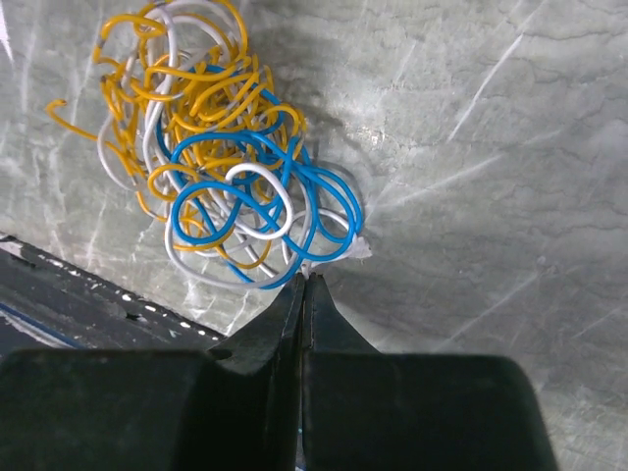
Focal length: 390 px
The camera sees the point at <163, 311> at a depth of 20.1cm.
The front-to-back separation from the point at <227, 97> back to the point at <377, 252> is 3.1cm.
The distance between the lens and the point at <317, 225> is 13.9cm.
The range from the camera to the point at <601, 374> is 12.7cm.
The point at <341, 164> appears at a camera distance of 13.1cm.
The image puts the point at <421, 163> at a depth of 12.1cm.
